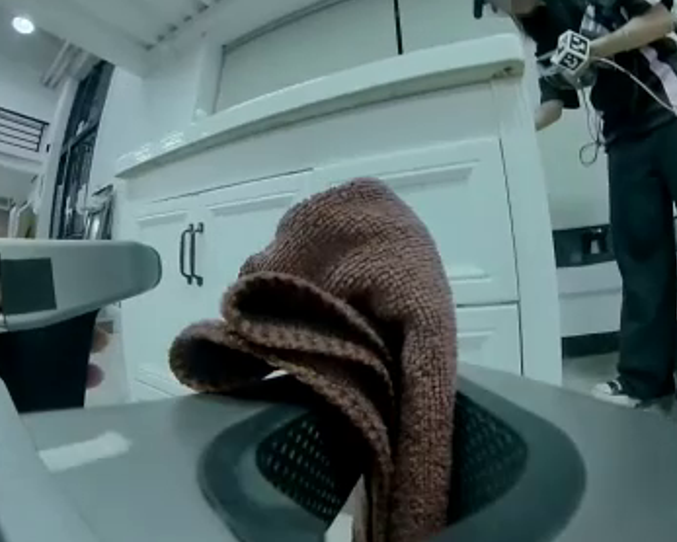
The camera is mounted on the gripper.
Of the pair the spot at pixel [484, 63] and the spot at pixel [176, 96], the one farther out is the spot at pixel [176, 96].
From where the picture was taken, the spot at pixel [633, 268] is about 57 cm away.
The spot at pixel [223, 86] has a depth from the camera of 231 cm.
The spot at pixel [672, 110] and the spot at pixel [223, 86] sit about 298 cm from each other.
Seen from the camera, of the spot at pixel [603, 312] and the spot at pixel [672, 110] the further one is the spot at pixel [603, 312].
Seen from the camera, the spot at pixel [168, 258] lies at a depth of 66 cm.
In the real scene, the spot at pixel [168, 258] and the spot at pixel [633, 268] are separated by 120 cm, point to point.
